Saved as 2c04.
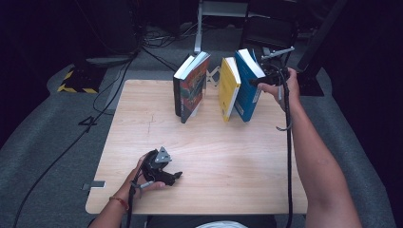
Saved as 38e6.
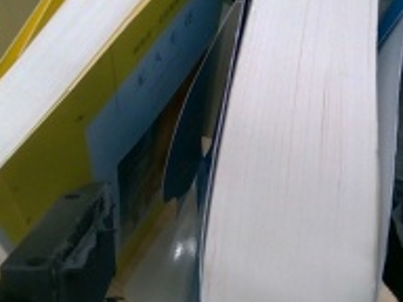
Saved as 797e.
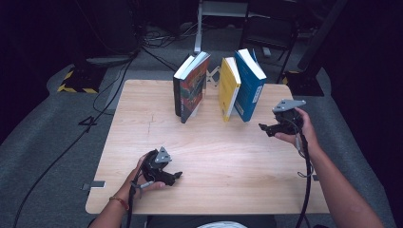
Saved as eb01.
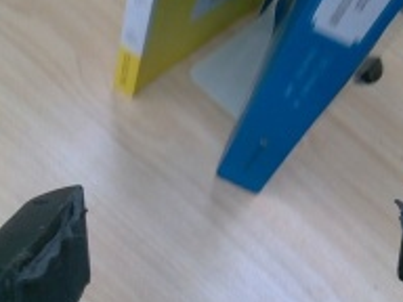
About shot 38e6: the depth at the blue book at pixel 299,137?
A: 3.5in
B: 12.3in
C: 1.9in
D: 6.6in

A

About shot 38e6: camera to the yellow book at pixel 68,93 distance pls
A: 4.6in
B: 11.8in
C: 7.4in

A

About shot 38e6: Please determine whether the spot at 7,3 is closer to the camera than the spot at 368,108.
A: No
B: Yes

A

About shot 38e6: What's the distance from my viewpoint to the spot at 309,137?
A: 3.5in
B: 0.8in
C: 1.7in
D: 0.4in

A

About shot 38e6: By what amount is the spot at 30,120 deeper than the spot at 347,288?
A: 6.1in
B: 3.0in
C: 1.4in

C

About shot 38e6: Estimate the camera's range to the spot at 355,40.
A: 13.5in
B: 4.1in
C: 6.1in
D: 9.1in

B

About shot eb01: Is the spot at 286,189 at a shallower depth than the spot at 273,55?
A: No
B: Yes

A

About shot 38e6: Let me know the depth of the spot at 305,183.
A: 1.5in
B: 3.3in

B

